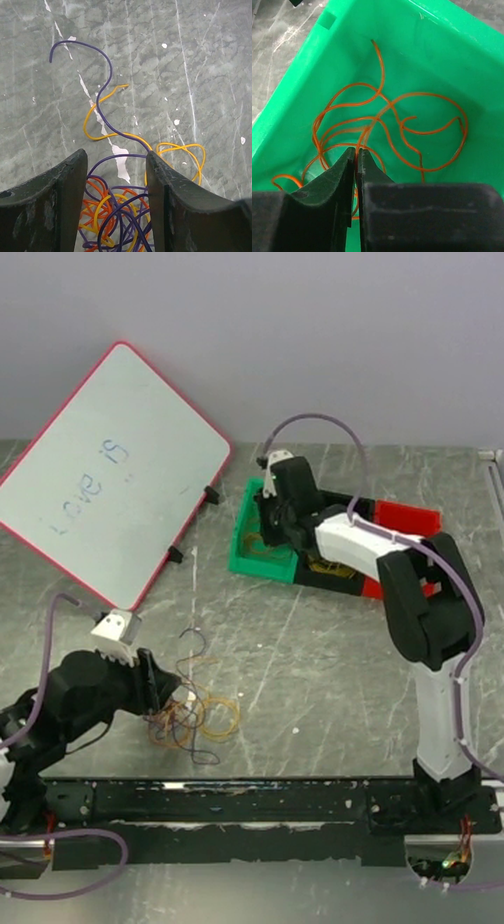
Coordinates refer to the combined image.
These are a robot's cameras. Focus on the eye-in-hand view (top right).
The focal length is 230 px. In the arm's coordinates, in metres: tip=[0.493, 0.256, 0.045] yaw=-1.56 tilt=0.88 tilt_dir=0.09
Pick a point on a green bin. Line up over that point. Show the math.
Green bin: at (481, 67)
Where the gripper would land: (363, 148)
Offset right in the picture ≈ 0.067 m
Offset up in the picture ≈ 0.046 m
Picture right, in the arm's axes = (cos(yaw), sin(yaw)) = (cos(-1.56), sin(-1.56)) = (0.011, -1.000)
Picture up, in the arm's axes = (-sin(yaw), cos(yaw)) = (1.000, 0.011)
Move = offset right · picture right + offset up · picture up = 0.067 · (0.011, -1.000) + 0.046 · (1.000, 0.011) = (0.047, -0.066) m
Goal = tip + move = (0.493, 0.256) + (0.047, -0.066) = (0.540, 0.190) m
Length of the move = √(0.047² + (-0.066)²) = 0.081 m
Lined up to begin with (within 0.02 m)? 0.081 ≥ 0.02, so no
